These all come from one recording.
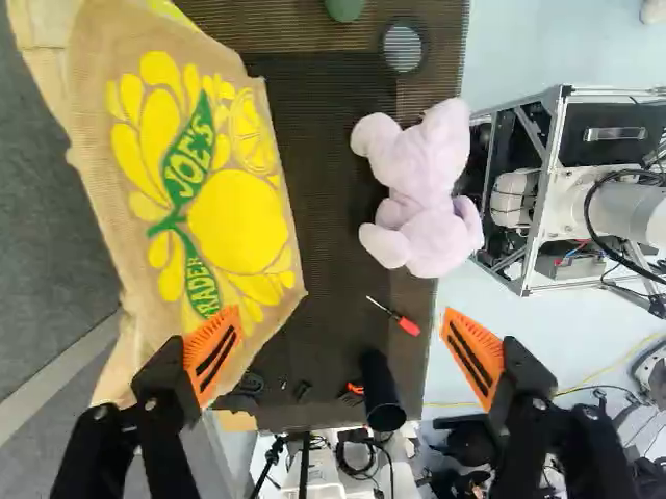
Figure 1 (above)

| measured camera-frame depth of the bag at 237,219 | 38.7 cm |
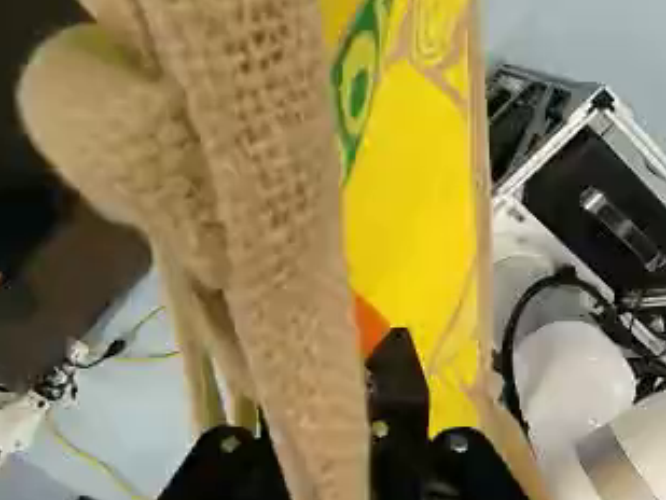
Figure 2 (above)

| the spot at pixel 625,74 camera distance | 115.0 cm |
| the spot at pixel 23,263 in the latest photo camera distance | 67.9 cm |
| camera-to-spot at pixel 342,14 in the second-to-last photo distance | 38.1 cm |
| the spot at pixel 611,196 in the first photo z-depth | 53.6 cm |
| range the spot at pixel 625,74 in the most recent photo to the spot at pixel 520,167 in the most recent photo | 68.1 cm |
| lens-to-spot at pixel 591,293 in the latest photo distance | 77.4 cm |
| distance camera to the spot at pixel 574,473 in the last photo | 43.5 cm |
